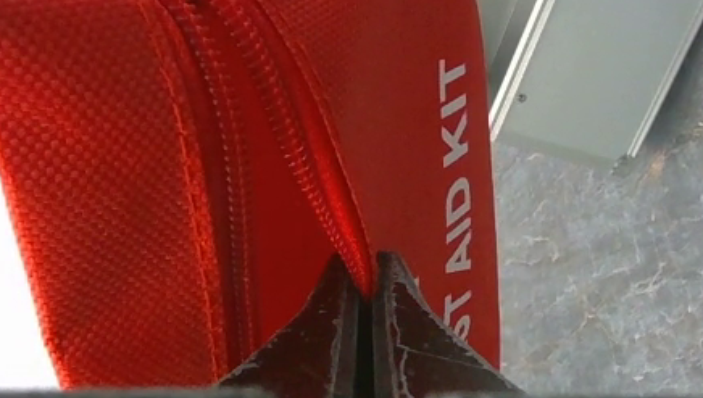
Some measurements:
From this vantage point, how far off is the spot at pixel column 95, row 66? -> Approx. 85mm
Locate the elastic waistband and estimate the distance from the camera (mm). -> No elastic waistband visible
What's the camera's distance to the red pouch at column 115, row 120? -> Approx. 88mm
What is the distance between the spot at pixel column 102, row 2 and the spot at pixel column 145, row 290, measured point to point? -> Approx. 41mm
